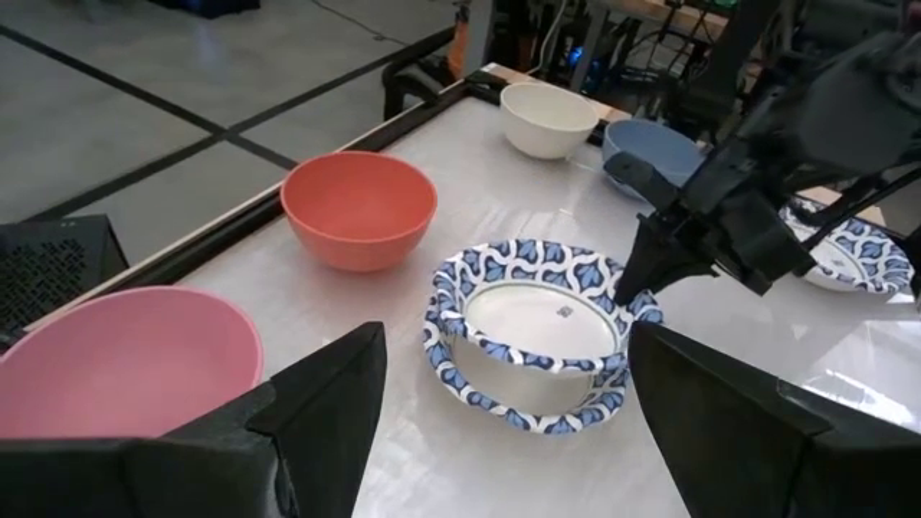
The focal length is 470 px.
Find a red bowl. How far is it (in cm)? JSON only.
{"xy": [360, 199], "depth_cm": 52.1}
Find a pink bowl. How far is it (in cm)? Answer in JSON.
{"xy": [148, 357], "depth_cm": 33.8}
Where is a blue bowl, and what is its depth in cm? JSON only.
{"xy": [656, 144], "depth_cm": 73.6}
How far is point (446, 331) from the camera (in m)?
0.374
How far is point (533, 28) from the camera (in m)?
2.228
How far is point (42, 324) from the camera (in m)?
0.325
